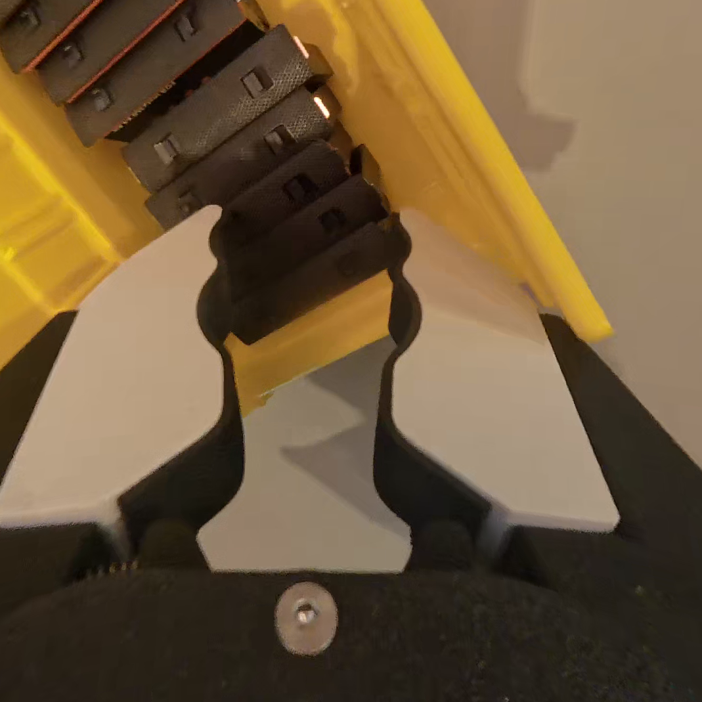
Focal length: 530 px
farther-by point <329, 192> vs point <12, 416>: 6.1 centimeters
point <370, 177> distance to camera: 13.7 centimeters
more distant of point <532, 5> / point <213, 512>: point <532, 5>
camera depth of point <468, 175>: 8.5 centimeters
